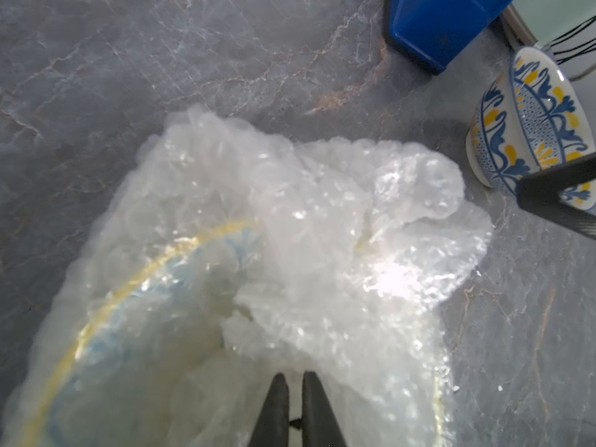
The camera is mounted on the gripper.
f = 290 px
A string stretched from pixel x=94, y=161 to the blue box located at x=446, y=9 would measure 225 mm.
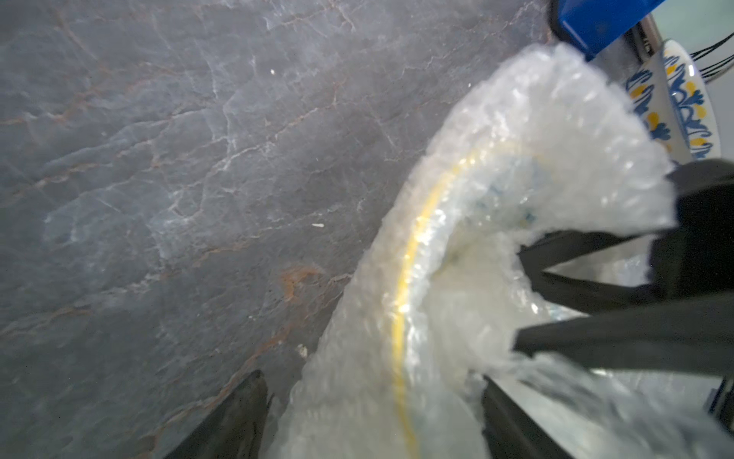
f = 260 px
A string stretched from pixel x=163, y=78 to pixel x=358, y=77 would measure 90 mm.
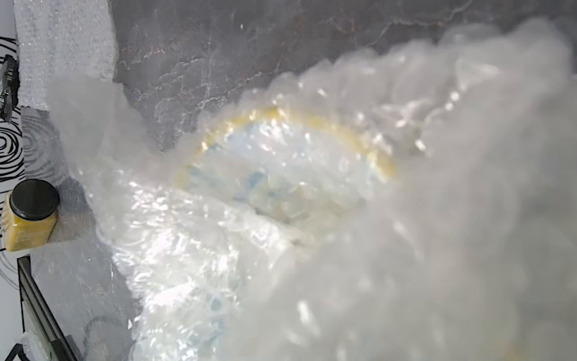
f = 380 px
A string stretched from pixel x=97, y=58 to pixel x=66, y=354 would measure 366 mm.
